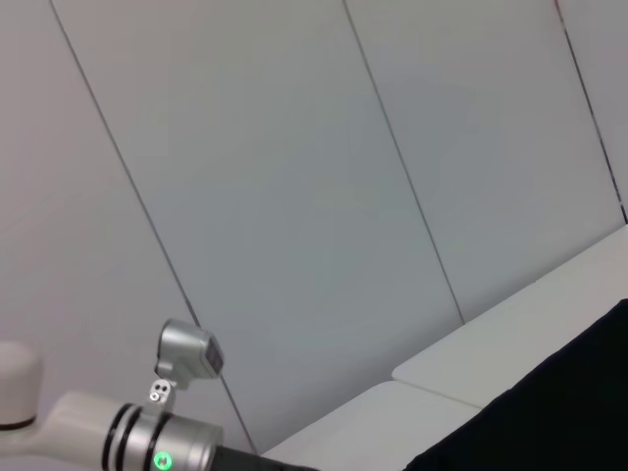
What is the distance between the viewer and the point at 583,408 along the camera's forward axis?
59.0cm

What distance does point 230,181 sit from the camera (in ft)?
2.694

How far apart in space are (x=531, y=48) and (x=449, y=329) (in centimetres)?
47.9

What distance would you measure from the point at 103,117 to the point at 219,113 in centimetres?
14.8

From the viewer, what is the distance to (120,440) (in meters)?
0.447

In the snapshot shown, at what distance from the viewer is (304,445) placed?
2.506 feet

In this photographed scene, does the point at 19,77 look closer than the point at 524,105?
Yes

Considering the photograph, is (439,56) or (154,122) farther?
(439,56)

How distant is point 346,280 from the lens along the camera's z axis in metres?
0.892

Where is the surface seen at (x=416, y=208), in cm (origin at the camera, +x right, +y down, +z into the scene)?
(15.1, -4.5, 92.8)

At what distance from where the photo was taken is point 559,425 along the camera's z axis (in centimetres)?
58.0

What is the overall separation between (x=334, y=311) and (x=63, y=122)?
1.467ft

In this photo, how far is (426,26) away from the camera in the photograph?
36.06 inches

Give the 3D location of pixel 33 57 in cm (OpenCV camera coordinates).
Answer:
(-34.5, -21.7, 72.4)

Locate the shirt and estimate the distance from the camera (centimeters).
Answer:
[559,412], 60.0 centimeters

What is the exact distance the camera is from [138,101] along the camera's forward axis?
0.772m

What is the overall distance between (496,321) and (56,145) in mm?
654

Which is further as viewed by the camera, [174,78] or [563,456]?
[174,78]
